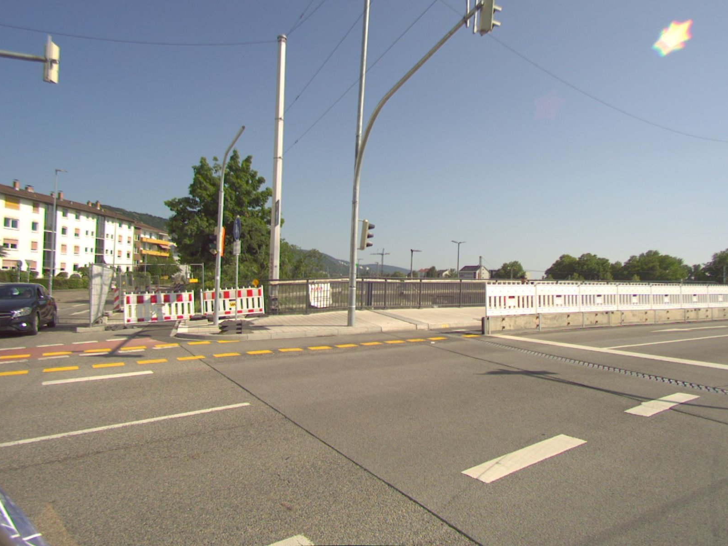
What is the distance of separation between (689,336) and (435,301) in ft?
32.9

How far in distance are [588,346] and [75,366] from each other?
11.1m

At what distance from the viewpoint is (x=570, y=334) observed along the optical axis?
13857mm

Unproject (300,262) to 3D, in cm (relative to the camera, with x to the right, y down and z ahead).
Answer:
(-376, -58, 2647)

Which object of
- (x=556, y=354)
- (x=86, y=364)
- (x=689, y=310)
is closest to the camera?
(x=86, y=364)

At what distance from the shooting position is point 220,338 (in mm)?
11232

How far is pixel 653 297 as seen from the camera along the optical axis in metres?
17.7

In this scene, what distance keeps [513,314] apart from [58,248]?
7914 centimetres

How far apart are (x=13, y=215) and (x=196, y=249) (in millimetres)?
50824

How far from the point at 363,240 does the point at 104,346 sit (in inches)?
290

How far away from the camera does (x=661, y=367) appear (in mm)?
8252

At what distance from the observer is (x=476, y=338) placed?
12727 mm

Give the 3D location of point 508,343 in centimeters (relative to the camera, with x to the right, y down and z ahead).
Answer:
(368, 174, 1162)

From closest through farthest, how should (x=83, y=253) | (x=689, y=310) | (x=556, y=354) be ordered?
(x=556, y=354)
(x=689, y=310)
(x=83, y=253)

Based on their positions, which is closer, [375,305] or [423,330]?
[423,330]

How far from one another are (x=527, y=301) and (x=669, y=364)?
5693 millimetres

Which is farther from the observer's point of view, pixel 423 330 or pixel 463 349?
pixel 423 330

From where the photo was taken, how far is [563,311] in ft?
49.4

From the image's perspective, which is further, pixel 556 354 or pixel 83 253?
pixel 83 253

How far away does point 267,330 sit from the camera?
13.2m

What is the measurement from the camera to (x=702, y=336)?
13.4 metres

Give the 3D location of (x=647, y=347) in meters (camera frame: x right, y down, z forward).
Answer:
(6.75, 1.73, 10.98)

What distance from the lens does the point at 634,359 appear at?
9.14 metres
